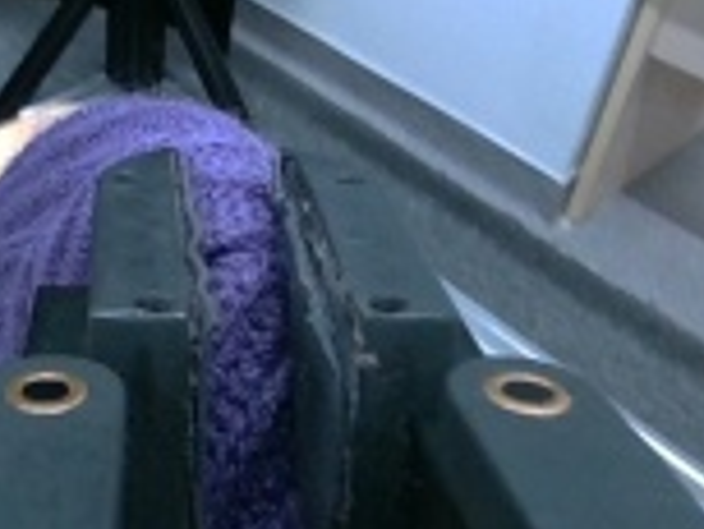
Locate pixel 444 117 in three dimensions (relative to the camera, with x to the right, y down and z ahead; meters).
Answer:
(0.149, -0.252, 1.753)

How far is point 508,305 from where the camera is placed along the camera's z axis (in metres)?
1.547

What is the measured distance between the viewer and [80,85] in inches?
71.09

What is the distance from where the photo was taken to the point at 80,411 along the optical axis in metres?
0.066

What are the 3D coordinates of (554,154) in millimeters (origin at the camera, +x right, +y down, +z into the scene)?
(308, -177, 1660)

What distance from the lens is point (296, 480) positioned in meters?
0.094

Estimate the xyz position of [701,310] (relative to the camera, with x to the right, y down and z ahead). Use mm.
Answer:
(497, 62, 1608)

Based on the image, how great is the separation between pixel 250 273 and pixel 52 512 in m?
0.047

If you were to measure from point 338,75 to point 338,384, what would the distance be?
5.984ft

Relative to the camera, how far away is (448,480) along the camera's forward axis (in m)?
0.074

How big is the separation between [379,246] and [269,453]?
0.022m

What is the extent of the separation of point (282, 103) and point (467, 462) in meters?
1.799

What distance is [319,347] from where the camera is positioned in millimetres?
87

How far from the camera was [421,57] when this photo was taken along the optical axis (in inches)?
68.39

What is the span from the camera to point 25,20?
6.358 feet

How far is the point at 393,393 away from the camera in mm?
80

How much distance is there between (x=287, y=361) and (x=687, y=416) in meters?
1.431
